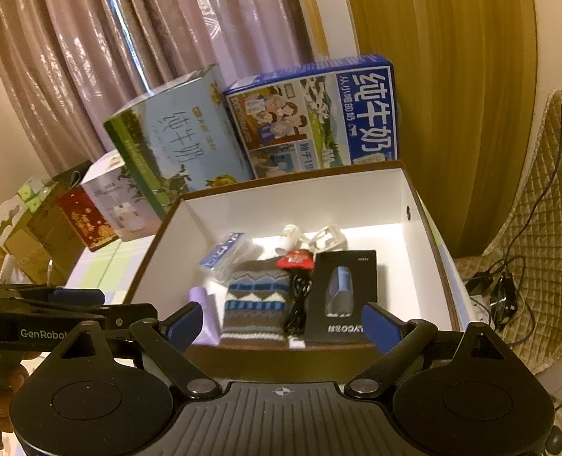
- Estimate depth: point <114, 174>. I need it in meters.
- 0.46 meters.
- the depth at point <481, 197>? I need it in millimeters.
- 653 millimeters.
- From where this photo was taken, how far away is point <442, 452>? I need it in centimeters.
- 3 centimeters.
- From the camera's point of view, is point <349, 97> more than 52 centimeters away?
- No.
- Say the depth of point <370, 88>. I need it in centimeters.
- 39 centimeters.
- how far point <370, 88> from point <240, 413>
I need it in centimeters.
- 46 centimeters.
